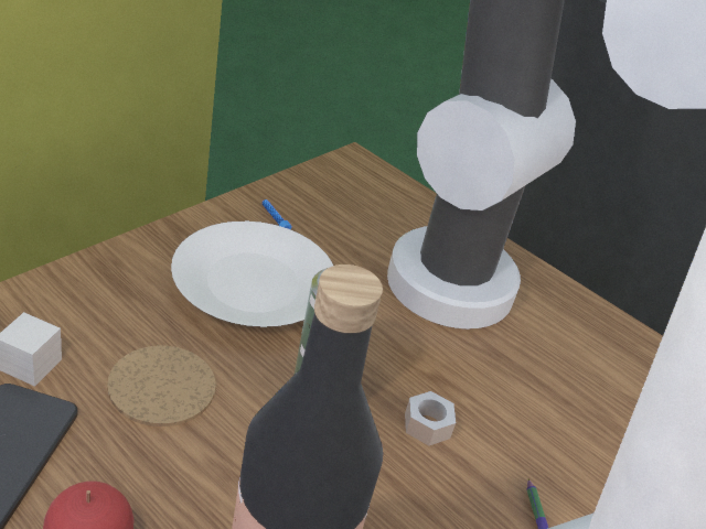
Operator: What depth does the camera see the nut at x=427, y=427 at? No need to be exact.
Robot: Approx. 73 centimeters.
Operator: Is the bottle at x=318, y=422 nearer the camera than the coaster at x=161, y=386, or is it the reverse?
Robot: The bottle.
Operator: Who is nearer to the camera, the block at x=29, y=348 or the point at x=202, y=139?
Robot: The block at x=29, y=348.
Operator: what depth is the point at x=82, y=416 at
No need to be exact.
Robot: Approx. 70 centimeters.
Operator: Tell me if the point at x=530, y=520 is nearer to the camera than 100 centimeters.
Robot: Yes.
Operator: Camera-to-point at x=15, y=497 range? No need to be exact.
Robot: Approx. 62 centimeters.
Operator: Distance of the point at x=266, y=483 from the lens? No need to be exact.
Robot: Approx. 45 centimeters.
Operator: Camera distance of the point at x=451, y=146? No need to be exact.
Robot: Approx. 77 centimeters.
